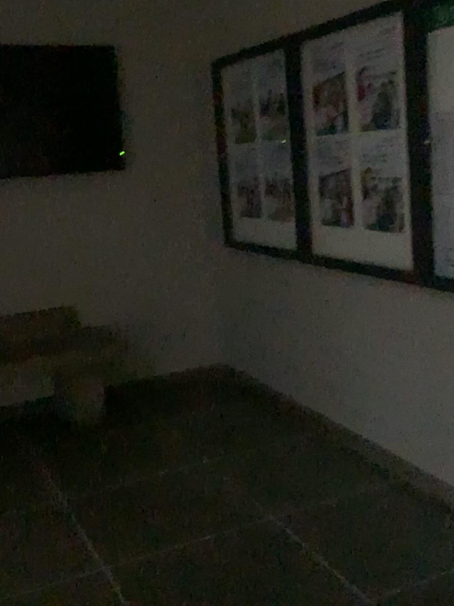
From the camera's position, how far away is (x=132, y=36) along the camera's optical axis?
4.72 metres

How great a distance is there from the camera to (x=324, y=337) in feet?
13.2

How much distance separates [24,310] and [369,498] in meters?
2.38

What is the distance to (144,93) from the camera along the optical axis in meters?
4.80

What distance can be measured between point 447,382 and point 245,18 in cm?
234

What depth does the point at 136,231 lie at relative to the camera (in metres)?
4.92

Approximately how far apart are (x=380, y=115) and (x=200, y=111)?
184 centimetres

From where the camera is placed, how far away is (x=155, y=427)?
4.38 meters

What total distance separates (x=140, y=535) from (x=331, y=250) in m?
1.57

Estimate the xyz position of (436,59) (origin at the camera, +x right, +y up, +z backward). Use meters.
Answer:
(0.78, 0.91, -2.90)

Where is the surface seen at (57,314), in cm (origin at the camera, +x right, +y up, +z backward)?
(-100, -7, -476)

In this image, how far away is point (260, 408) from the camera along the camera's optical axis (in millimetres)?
4601

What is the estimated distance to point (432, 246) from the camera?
3091 millimetres

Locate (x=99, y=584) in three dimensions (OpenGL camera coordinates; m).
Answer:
(-0.44, -0.97, -2.84)

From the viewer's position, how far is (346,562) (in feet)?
9.38

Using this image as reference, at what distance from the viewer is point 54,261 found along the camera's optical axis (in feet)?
15.6
